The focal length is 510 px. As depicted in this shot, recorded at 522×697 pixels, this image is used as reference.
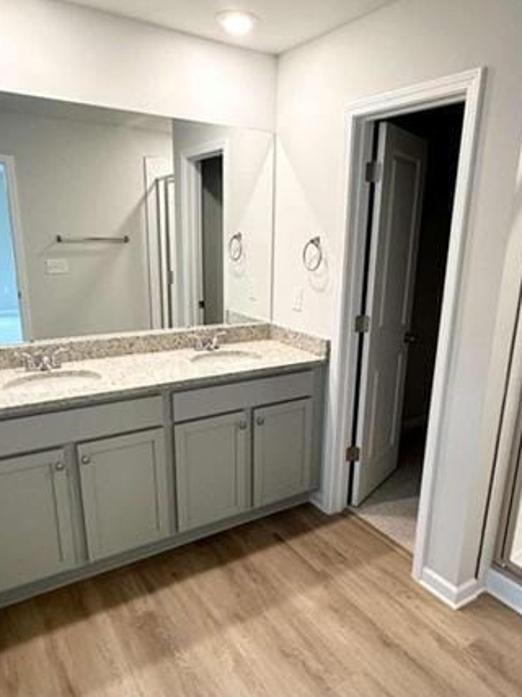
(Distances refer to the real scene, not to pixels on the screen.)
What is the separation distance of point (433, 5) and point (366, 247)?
97 cm

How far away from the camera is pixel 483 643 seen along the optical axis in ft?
6.28

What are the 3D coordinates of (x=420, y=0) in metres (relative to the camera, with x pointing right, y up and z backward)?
(0.62, 1.33, -2.01)

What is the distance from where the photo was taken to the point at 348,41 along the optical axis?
236cm

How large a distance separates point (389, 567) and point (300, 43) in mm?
2611

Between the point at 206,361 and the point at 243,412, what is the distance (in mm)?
338

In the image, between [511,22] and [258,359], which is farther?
[258,359]

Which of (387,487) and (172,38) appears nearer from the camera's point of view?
(172,38)

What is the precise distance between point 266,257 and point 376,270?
2.33 feet

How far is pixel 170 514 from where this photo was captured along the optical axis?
7.91ft

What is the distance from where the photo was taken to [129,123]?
2.55m

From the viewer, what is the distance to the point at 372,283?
255 centimetres

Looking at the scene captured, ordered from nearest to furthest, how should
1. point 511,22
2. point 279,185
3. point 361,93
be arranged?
point 511,22 < point 361,93 < point 279,185

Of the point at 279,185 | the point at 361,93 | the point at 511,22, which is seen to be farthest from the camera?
the point at 279,185

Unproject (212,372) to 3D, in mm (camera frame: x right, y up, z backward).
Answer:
(-213, -122, -2388)

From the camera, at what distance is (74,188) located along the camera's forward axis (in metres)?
2.53

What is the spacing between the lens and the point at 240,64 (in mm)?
2744

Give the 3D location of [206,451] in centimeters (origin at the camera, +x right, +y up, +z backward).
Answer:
(-25, -50, -245)

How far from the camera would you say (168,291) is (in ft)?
9.17

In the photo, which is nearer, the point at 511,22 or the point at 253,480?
the point at 511,22

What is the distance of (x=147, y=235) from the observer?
272 centimetres

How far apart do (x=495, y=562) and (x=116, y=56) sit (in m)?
2.82

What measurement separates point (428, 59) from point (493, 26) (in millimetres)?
277
